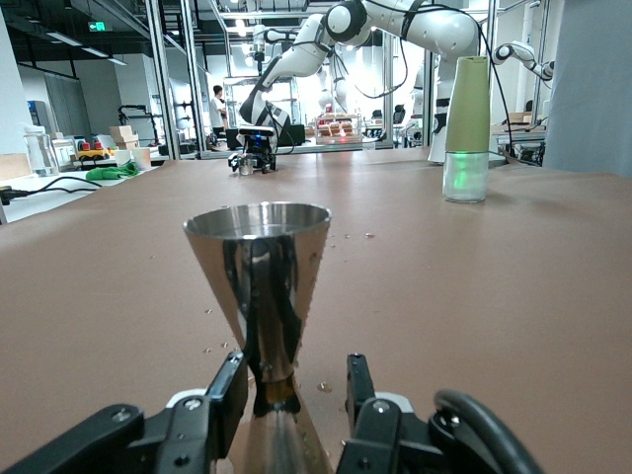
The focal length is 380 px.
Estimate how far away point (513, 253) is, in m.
0.408
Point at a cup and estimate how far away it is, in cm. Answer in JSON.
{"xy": [141, 155], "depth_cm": 157.2}
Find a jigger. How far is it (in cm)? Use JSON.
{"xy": [258, 251], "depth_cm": 10.9}
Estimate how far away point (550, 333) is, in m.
0.259
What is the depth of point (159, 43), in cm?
154.2
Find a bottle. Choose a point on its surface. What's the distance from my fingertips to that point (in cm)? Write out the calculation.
Where the fingertips would meet: pixel (295, 385), depth: about 16.4 cm
Bottle: pixel (466, 165), depth: about 63.9 cm
Ahead = object depth - fingertip depth = 63.9 - 16.4 = 47.5 cm
Right of the fingertips: about 25.7 cm
Down from the fingertips: about -18.9 cm
Distance = sqrt(ahead^2 + right^2 + down^2) = sqrt(47.5^2 + 25.7^2 + (-18.9)^2) = 57.2 cm
